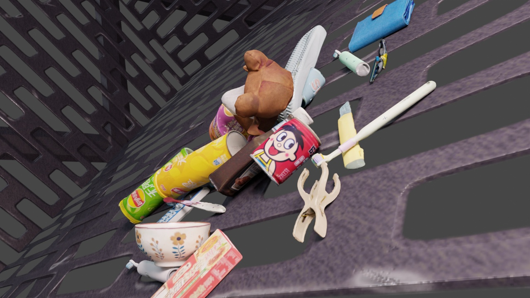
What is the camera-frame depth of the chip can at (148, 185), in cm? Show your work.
Edge pixels: (121, 212), (192, 151)
True span across the line of sight ≈ 22.9 cm
Span in pixels = sqrt((192 - 121)^2 + (212 - 151)^2) = 94 px
Focal length ≈ 380 px
Distance = focal length * true span / span in pixels = 380 * 22.9 / 94 = 92.6 cm
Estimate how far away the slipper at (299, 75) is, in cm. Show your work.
Edge pixels: (314, 26), (280, 121)
True span across the line of sight ≈ 21.2 cm
Span in pixels = sqrt((314 - 280)^2 + (121 - 26)^2) = 101 px
Distance = focal length * true span / span in pixels = 380 * 21.2 / 101 = 79.8 cm
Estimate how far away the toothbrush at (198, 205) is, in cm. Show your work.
Edge pixels: (163, 199), (225, 210)
True span across the line of sight ≈ 11.9 cm
Span in pixels = sqrt((225 - 163)^2 + (210 - 199)^2) = 63 px
Distance = focal length * true span / span in pixels = 380 * 11.9 / 63 = 71.8 cm
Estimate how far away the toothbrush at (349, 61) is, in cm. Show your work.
Edge pixels: (334, 50), (369, 73)
True span across the line of sight ≈ 8.5 cm
Span in pixels = sqrt((369 - 334)^2 + (73 - 50)^2) = 42 px
Distance = focal length * true span / span in pixels = 380 * 8.5 / 42 = 76.9 cm
